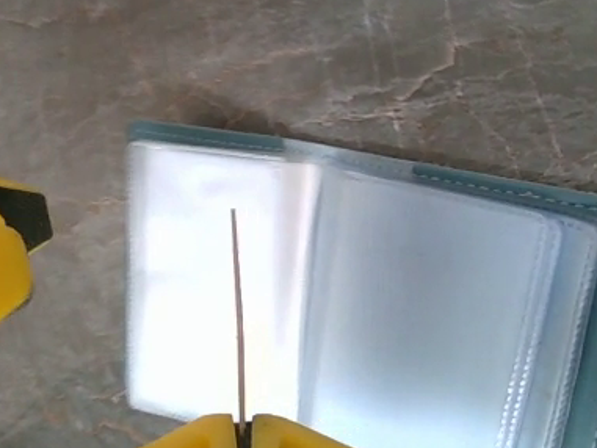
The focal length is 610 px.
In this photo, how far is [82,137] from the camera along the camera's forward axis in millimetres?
249

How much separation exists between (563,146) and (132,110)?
150mm

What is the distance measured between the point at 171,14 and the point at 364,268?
0.110 meters

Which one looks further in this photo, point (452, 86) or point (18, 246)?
point (452, 86)

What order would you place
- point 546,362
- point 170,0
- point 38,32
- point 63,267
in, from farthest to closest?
1. point 63,267
2. point 38,32
3. point 170,0
4. point 546,362

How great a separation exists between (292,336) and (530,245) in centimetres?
7.7

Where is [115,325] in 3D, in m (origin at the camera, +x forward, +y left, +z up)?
(0.260, 0.079, -0.044)

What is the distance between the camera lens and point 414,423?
166 millimetres

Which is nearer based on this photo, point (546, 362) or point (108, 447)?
point (546, 362)

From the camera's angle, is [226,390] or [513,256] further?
[226,390]

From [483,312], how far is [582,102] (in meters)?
0.052

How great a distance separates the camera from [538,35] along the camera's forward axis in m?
0.140

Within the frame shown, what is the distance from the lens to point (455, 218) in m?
0.150

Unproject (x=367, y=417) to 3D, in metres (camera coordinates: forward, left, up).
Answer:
(0.175, -0.019, -0.055)

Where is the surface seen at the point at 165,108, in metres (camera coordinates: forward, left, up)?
(0.216, 0.048, 0.041)

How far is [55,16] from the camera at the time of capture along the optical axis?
24.4 centimetres

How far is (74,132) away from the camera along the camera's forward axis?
0.251m

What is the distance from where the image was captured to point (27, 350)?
1.024ft

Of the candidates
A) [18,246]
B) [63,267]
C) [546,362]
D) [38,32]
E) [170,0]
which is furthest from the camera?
[63,267]

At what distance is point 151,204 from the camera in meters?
0.199

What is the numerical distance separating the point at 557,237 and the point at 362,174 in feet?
0.164

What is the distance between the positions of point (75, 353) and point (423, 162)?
0.199 m

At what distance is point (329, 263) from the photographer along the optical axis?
0.175 metres
